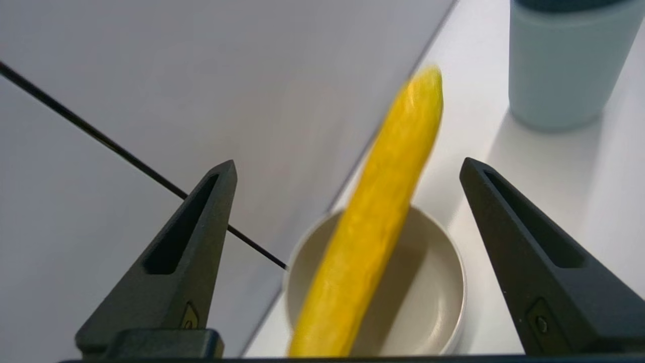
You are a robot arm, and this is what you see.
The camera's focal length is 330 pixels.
<question>whether pixel (185, 78) is farther from the viewer than the bowl seen at (434, 282)</question>
<answer>No</answer>
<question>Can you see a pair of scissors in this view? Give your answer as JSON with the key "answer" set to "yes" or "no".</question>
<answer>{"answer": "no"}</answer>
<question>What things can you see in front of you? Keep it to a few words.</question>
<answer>Long yellow object, pale bowl, bluish-grey container</answer>
<question>Measure the straight-line distance from the bowl seen at (434, 282) to pixel (185, 78).</question>
<answer>Measured point to point, the bowl seen at (434, 282) and pixel (185, 78) are 9.1 in apart.</answer>
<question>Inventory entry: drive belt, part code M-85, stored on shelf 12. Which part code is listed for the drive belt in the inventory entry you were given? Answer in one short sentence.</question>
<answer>The drive belt's part code is M-85.</answer>
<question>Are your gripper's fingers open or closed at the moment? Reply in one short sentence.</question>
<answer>My gripper is open.</answer>
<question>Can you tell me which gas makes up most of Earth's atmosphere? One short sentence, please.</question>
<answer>Nitrogen makes up most of Earth's atmosphere.</answer>
